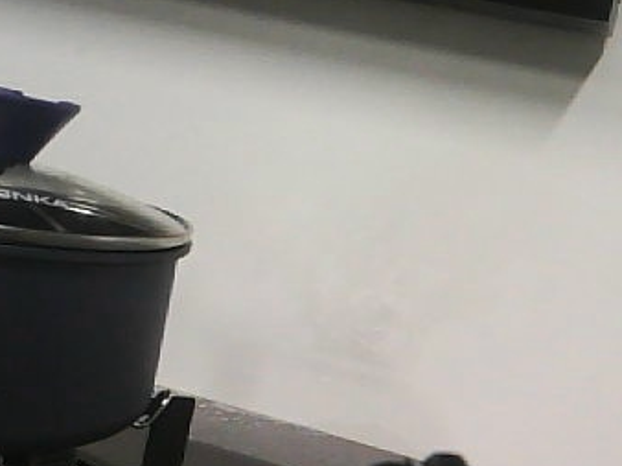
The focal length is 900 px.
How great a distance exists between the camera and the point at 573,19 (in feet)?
1.690

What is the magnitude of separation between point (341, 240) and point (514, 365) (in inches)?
5.74

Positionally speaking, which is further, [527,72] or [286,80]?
[286,80]

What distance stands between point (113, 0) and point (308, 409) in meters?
0.319

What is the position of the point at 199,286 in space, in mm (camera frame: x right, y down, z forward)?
(-79, 38, 658)

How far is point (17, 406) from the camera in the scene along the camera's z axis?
1.144 ft

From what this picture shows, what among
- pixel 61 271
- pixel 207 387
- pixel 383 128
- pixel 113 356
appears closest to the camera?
pixel 61 271

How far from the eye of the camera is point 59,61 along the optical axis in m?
0.683

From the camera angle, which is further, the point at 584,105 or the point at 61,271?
the point at 584,105

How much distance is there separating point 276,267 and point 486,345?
0.512 feet

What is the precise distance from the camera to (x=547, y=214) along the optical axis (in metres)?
0.585

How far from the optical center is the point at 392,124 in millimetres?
615

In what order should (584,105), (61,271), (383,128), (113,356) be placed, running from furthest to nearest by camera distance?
(383,128) > (584,105) > (113,356) > (61,271)

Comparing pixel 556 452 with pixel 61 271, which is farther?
pixel 556 452

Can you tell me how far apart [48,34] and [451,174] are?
308mm

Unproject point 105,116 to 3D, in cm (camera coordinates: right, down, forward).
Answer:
(-14.4, -8.2, 67.4)

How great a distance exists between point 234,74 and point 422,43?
0.133 m

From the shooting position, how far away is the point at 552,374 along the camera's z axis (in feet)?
1.921

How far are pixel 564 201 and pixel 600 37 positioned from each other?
10.7 cm

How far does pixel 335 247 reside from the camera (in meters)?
0.628

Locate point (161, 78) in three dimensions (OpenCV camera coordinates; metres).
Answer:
(-0.104, -0.108, 0.662)

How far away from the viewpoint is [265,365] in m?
0.646

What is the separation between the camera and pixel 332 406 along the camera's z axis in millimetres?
632
